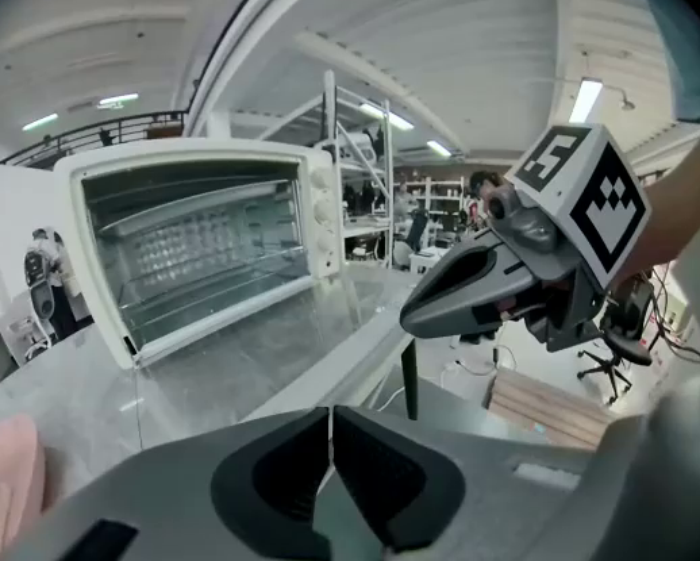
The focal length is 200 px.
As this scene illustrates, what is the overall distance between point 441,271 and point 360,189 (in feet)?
5.82

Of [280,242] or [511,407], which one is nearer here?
[280,242]

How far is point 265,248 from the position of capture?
0.47 metres

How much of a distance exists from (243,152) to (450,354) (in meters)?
1.88

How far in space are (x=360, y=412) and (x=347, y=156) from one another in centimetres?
139.4

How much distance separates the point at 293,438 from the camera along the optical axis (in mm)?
63

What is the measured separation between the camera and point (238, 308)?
0.915ft

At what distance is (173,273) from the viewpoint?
36.0cm

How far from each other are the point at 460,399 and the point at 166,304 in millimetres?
1273

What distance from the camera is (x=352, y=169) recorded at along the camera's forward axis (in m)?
1.23

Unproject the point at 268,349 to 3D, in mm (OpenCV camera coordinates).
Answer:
(-101, 85, 231)

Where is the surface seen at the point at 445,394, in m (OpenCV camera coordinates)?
(0.525, 0.597, 0.954)

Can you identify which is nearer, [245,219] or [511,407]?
[245,219]

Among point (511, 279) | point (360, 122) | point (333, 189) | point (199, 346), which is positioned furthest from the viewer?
point (360, 122)

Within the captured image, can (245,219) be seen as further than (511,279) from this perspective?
Yes

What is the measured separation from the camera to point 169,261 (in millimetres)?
349

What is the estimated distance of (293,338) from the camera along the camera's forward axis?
0.25m

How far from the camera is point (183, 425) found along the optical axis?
0.12m

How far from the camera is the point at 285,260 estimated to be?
16.71 inches

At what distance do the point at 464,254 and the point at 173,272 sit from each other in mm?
520

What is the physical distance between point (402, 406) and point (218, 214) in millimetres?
1071

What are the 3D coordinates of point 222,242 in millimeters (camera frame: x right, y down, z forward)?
(-307, -99, 443)

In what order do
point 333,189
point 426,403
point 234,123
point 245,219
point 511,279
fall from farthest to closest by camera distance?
point 234,123, point 426,403, point 245,219, point 333,189, point 511,279
